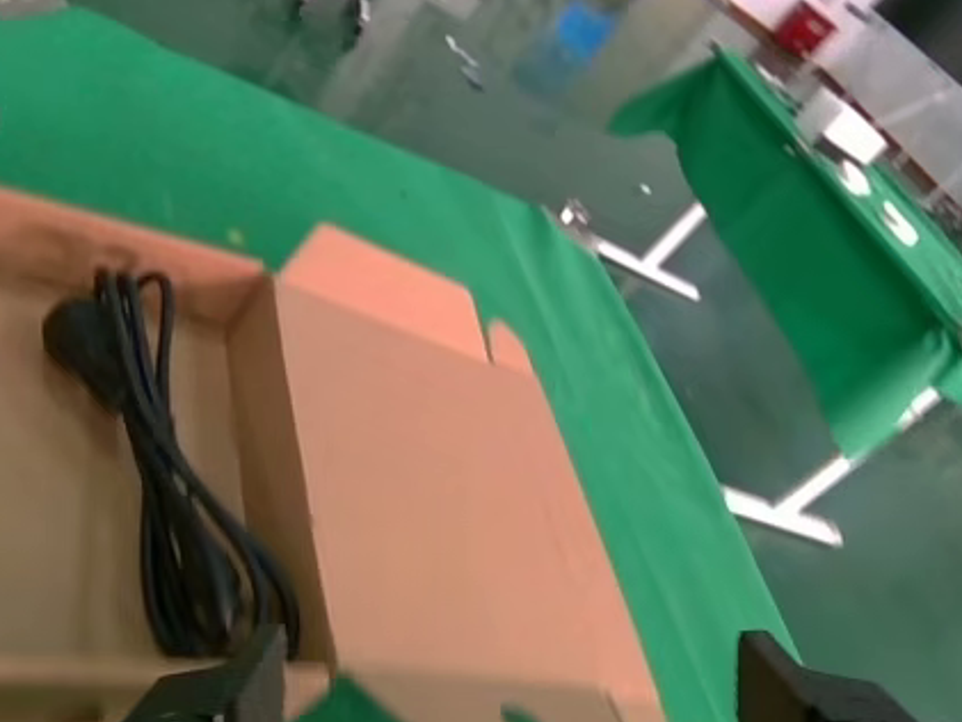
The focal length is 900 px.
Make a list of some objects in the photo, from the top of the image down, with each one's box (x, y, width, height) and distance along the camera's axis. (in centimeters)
1. red box: [775, 0, 61, 57]; 679.0 cm
2. black power cable: [43, 270, 256, 388]; 37.4 cm

